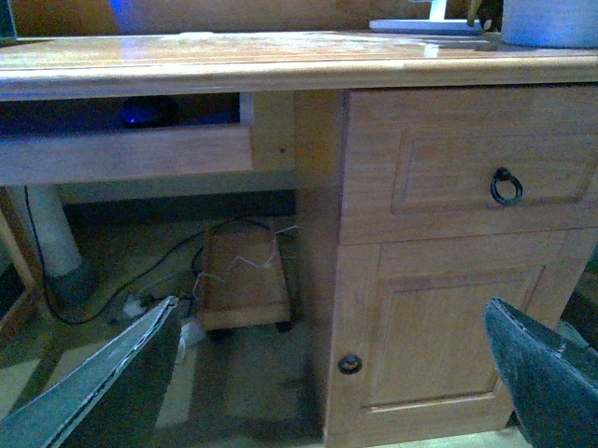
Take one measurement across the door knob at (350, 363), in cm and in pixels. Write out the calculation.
Physical span ≈ 4.2 cm
Opposite edges: (341, 373), (358, 356)
Apparent span = √((358 - 341)² + (373 - 356)²) = 24 px
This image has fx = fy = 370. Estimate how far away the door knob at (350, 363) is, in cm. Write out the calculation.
Distance from the camera = focal length · physical span / apparent span = 370 · 4.2 / 24 = 64.8 cm
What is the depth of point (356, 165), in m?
0.428
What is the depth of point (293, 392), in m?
0.917
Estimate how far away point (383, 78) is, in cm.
36.6
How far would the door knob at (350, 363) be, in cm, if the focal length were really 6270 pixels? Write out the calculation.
Distance from the camera = focal length · physical span / apparent span = 6270 · 4.2 / 24 = 1097.2 cm
